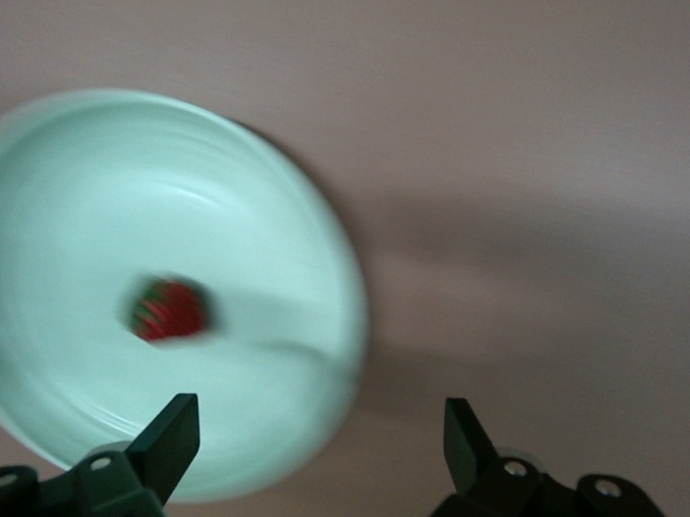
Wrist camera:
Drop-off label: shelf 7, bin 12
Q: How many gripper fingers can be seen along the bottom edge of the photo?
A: There are two gripper fingers.
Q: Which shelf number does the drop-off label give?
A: Shelf 7.
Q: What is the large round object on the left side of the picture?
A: A pale green plate.
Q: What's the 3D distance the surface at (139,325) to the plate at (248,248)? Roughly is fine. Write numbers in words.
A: Sixty-one millimetres.
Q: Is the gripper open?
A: Yes, it's open.
